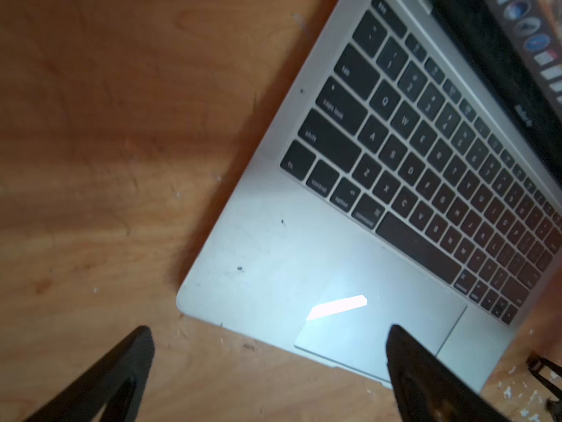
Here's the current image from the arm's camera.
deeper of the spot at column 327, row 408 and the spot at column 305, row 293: the spot at column 327, row 408
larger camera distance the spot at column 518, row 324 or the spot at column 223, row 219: the spot at column 518, row 324
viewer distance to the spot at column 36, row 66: 3.5 in
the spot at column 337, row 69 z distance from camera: 5.1 in
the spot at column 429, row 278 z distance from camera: 7.6 in
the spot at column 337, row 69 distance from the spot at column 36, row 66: 5.5 in
